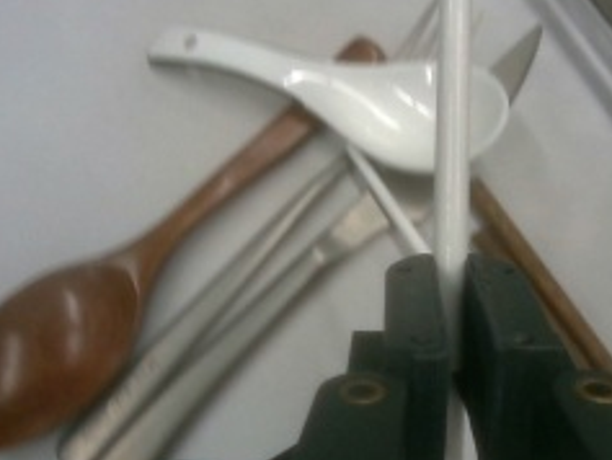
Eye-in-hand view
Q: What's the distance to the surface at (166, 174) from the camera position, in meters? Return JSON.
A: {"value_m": 0.206}
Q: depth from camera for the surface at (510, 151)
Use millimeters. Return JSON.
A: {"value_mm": 194}
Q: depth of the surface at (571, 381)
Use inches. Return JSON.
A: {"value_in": 2.6}
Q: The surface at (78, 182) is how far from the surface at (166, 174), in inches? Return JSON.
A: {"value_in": 1.2}
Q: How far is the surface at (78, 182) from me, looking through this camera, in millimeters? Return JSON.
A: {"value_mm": 209}
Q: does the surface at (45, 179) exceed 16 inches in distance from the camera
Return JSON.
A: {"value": false}
